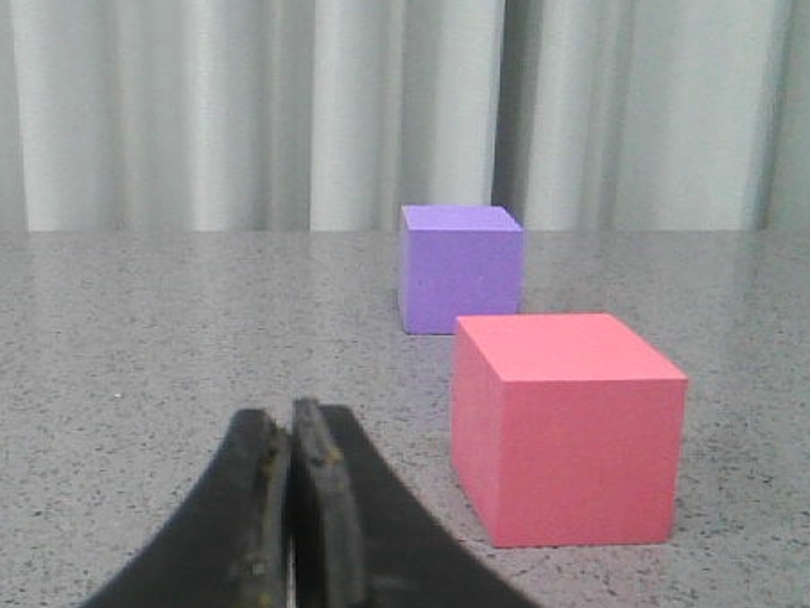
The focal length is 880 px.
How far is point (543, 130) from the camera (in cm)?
70.5
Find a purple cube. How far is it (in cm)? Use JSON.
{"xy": [463, 251], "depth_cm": 47.5}
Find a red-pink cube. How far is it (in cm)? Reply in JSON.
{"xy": [567, 416], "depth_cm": 28.5}
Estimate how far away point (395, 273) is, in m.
0.60
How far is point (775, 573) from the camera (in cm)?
28.5
